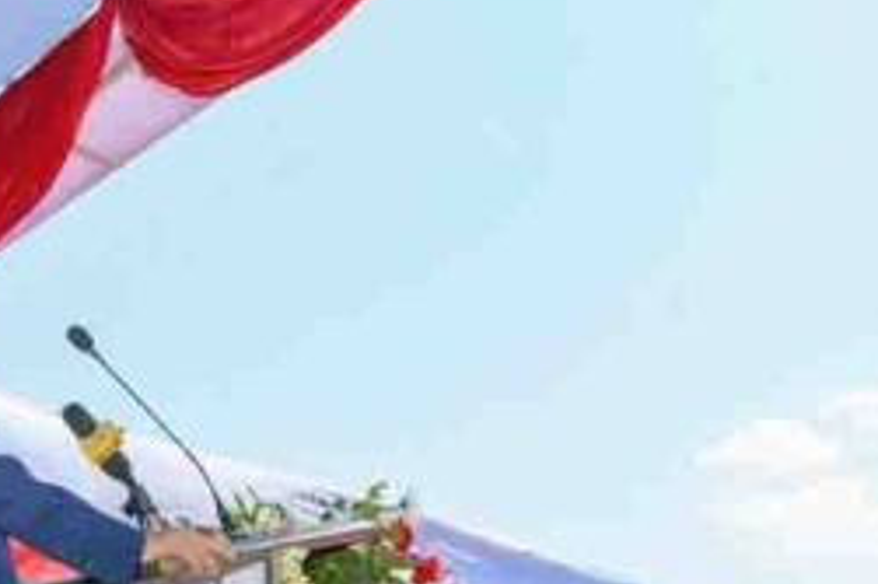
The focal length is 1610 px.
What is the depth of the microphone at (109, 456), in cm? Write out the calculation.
Edges: (78, 402), (152, 522)
Real size across the view ~ 20.0 cm
Size in the image = sqrt((152 - 78)**2 + (522 - 402)**2) = 141 px
Distance from the camera = focal length * real size / size in the image = 1610 * 20.0 / 141 = 228.4 cm
